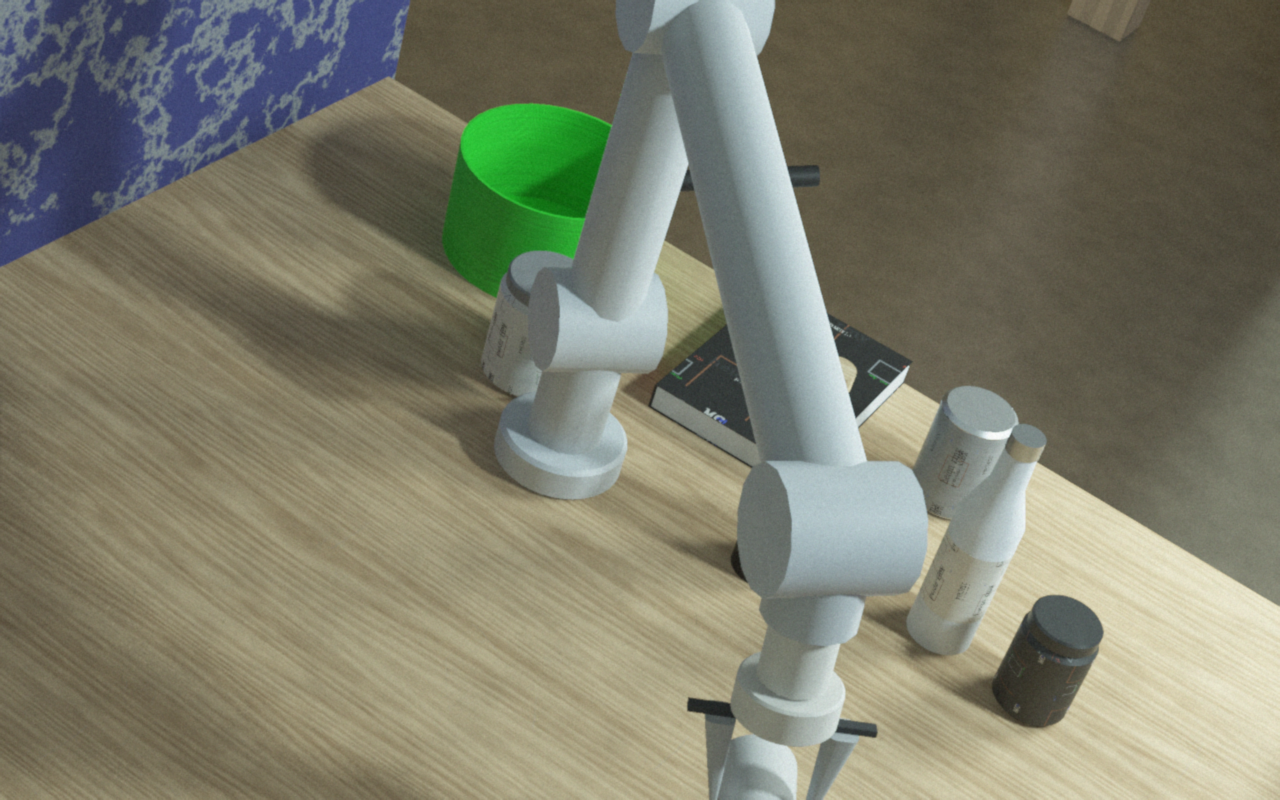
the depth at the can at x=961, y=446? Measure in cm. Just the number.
201
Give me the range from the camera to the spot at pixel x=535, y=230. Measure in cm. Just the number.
210
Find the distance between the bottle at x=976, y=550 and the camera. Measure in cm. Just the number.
185
